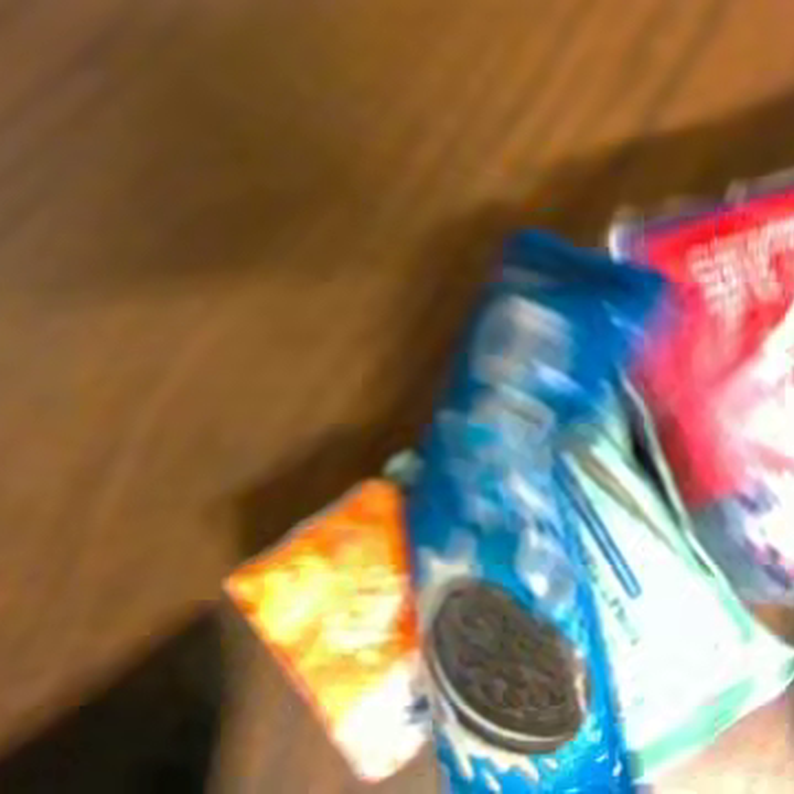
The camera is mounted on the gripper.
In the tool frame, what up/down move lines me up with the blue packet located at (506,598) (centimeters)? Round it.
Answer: 6 cm down
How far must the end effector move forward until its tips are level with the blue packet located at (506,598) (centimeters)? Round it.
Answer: 8 cm
